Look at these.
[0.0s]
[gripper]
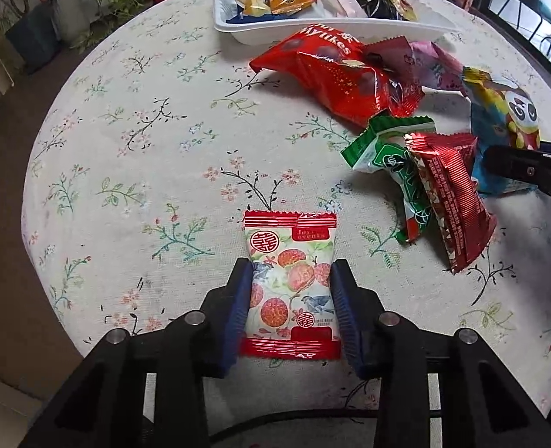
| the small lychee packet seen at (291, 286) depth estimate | 11.0 cm |
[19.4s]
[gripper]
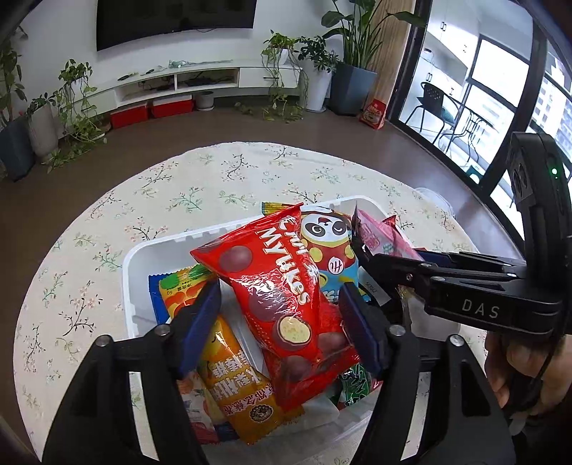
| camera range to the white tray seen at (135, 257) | 17.0 cm |
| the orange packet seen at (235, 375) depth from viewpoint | 10.1 cm |
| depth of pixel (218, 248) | 12.9 cm |
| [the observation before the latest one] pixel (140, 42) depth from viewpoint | 23.3 cm |
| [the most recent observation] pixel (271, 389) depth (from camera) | 10.2 cm |
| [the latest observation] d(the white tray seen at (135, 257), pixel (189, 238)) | 5.6 cm |
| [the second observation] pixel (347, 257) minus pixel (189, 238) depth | -3.0 cm |
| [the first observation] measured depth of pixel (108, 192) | 14.4 cm |
